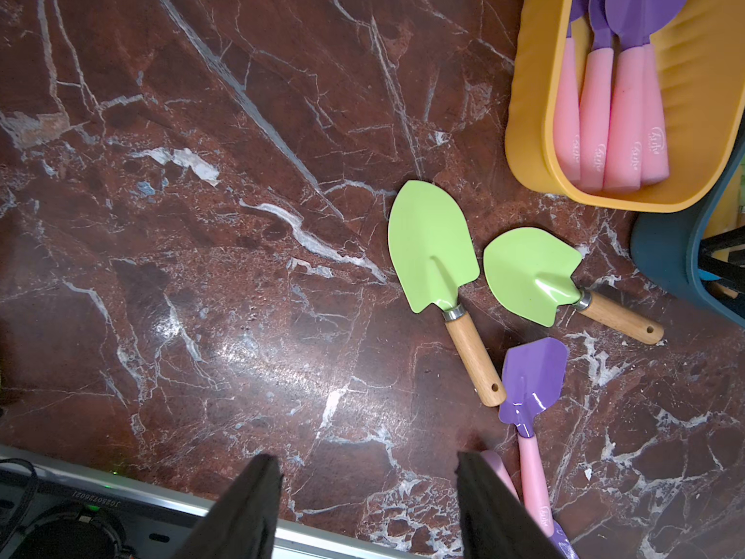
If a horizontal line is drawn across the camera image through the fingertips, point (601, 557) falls below it.
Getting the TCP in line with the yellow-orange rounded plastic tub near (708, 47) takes 0.265 m right and 0.129 m up.
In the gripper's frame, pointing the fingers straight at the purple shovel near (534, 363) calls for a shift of 0.158 m right and 0.110 m down.
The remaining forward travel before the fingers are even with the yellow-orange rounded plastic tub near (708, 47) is 0.240 m.
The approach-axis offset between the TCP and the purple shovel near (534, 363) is 0.179 m.
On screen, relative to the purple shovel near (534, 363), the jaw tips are lower.
